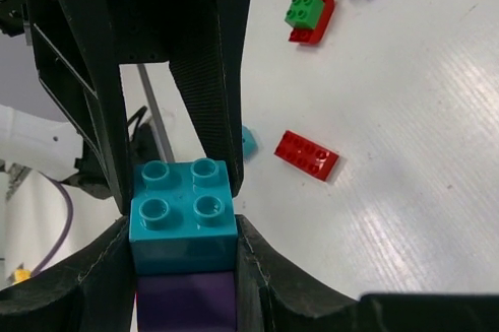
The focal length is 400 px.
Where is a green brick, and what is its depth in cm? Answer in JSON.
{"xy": [305, 11], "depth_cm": 43.6}
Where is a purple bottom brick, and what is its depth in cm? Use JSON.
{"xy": [187, 310], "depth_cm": 11.9}
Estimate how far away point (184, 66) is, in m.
0.16
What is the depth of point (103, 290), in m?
0.09
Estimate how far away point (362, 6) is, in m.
0.43
